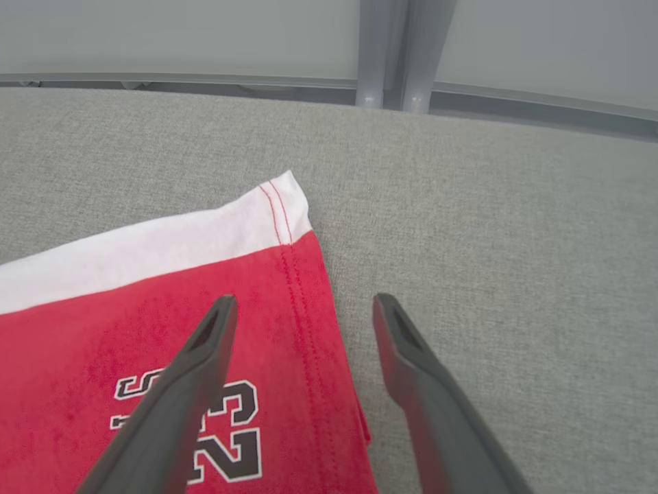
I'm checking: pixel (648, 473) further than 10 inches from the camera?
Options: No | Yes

No

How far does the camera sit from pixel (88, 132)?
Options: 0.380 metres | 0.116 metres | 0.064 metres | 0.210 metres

0.210 metres

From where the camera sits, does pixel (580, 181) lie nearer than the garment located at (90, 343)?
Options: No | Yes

No

